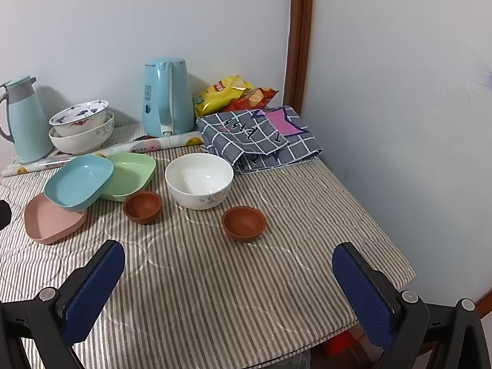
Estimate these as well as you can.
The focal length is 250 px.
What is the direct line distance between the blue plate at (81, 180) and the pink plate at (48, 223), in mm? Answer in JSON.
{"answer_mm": 115}

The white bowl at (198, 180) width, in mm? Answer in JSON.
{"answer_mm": 118}

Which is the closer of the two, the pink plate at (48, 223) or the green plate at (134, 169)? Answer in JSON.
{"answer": "pink plate"}

